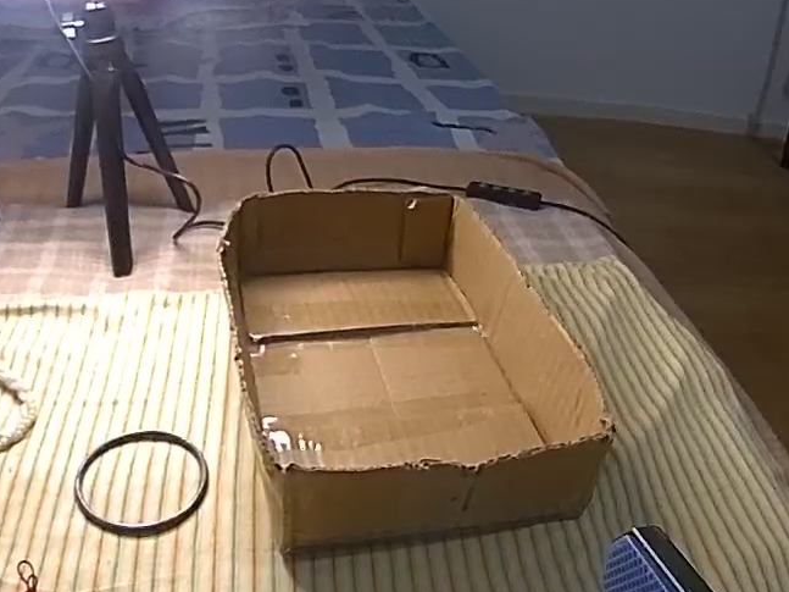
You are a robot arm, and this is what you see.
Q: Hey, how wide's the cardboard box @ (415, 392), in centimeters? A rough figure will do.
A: Roughly 19 cm.
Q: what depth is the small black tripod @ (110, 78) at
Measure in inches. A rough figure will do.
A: The depth is 21 in.
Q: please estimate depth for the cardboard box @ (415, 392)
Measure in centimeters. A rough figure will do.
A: Roughly 44 cm from the viewpoint.
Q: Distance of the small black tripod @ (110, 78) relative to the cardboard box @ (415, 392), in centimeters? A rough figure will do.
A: About 32 cm.
